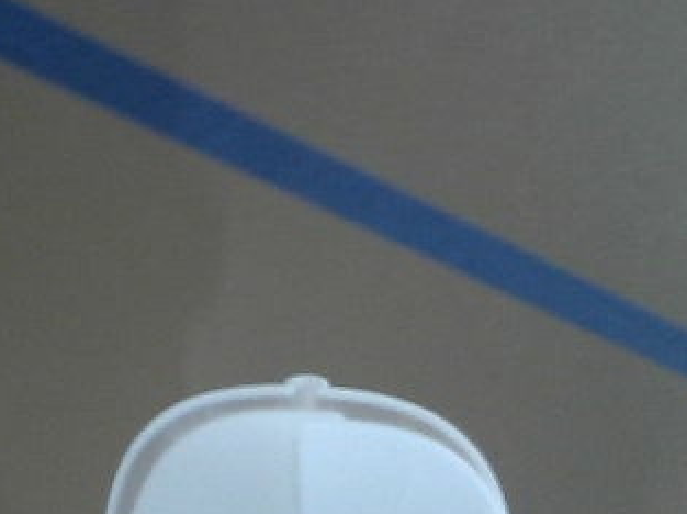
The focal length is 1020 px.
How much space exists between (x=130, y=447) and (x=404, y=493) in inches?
2.93

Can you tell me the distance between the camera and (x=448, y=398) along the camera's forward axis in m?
0.242

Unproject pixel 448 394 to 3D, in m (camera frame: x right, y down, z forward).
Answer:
(0.024, 0.031, 0.241)

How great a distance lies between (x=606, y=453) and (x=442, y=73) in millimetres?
109

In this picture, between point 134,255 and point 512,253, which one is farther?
point 512,253

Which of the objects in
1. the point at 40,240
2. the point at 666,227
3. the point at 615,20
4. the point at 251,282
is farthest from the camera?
the point at 666,227

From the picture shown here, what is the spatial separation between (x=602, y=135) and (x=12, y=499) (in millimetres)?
152

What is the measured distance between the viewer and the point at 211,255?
206mm

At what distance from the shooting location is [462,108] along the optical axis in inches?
8.77

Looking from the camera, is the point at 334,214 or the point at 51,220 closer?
the point at 51,220

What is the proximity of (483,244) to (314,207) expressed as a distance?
1.70 inches

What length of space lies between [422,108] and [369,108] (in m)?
0.013

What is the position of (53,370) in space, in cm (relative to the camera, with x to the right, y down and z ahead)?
(-5.7, 2.2, 19.8)

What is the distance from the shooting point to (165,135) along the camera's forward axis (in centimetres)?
19.5

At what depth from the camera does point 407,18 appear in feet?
0.693

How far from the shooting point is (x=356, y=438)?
6.25 inches

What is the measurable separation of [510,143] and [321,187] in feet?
0.152

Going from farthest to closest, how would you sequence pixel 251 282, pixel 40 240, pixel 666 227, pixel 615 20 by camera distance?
pixel 666 227, pixel 615 20, pixel 251 282, pixel 40 240

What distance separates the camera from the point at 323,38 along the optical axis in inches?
8.04

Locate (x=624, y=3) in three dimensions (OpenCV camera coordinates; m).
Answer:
(0.063, -0.057, 0.234)

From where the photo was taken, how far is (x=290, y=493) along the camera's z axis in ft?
0.495

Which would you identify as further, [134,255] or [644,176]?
[644,176]

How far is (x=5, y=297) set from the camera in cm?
18.9
